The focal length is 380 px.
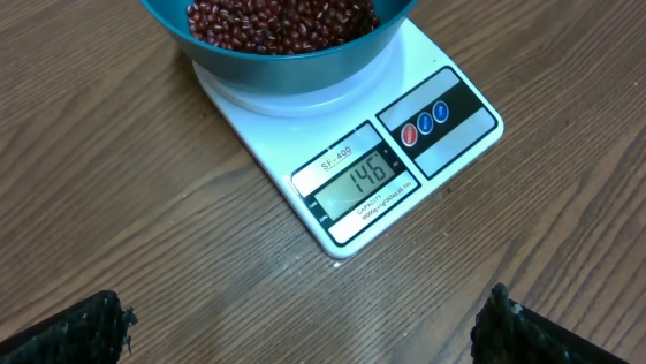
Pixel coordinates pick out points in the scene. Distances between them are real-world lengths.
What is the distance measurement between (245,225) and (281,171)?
0.04m

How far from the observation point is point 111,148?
260 mm

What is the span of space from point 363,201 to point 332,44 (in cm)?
10.1

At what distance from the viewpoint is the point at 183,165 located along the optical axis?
10.14 inches

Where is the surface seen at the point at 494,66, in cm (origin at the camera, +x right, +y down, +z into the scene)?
(13.2, -9.0, 29.3)

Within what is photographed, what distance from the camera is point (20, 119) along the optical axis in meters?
0.27

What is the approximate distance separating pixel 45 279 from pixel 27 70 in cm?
16.6

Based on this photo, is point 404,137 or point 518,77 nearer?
point 404,137

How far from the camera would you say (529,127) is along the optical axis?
27.6cm

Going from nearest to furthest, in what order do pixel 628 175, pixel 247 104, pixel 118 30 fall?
pixel 247 104 → pixel 628 175 → pixel 118 30

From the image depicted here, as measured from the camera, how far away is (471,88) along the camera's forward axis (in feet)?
0.87

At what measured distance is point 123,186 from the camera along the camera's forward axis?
0.25 metres

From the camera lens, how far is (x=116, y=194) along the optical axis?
24.9 cm

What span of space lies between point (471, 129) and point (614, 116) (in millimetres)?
118

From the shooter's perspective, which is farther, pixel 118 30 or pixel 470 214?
pixel 118 30

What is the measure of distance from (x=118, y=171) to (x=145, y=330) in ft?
0.36

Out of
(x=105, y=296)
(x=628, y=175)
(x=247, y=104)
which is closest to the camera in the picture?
(x=105, y=296)

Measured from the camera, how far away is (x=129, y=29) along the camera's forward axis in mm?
294

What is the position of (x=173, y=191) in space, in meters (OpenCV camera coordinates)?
(-0.102, 0.007, 0.251)

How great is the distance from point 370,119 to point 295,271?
110mm

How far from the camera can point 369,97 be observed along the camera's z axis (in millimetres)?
254

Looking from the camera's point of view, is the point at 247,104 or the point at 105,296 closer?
the point at 105,296

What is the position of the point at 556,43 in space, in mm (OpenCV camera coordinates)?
(186, -110, 302)
